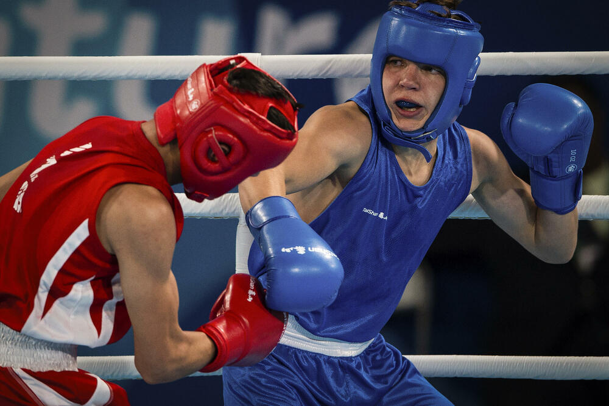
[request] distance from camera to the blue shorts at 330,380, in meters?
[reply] 1.99 m
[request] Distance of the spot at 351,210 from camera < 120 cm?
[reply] no
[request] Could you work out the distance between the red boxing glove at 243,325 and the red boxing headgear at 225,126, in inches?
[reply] 15 in
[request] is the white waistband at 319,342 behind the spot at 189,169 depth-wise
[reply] yes
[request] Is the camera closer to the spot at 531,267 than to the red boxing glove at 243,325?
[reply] no
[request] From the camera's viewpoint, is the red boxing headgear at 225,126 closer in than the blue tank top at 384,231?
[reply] yes
